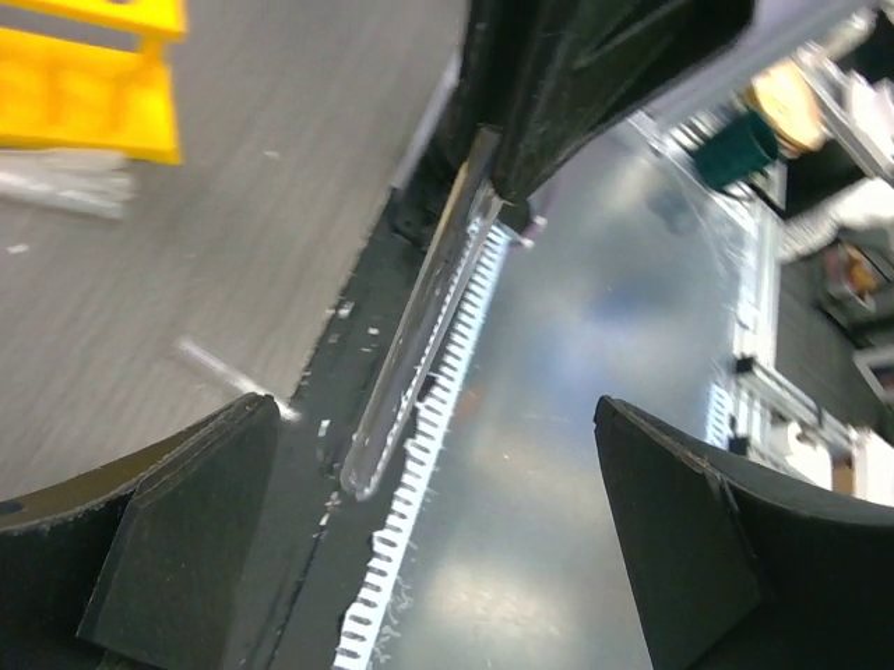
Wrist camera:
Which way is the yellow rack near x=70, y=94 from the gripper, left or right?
Left

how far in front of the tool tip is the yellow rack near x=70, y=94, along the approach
27 centimeters

